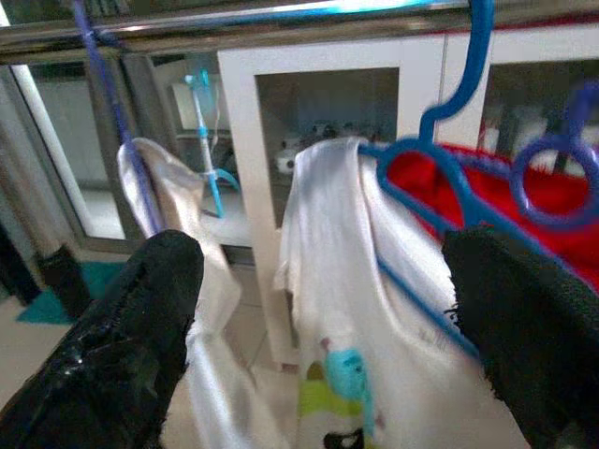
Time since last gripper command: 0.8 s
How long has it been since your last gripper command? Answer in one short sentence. It has been 0.8 s since the last gripper command.
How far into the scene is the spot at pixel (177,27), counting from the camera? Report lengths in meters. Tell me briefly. The camera is 0.181 m from the spot at pixel (177,27).
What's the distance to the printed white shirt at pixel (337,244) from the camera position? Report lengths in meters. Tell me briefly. Estimated at 0.310 m.
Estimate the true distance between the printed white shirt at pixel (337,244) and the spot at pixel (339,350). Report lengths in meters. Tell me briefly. Around 0.131 m.
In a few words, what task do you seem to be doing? Handling clothes on a rail
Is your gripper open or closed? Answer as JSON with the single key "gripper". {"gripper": "open"}
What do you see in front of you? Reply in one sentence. Clothes, including a white one with a colourful print, hang on plastic hangers from a metal rail, with white-framed glass cabinets behind them and two black gripper fingers in the foreground.
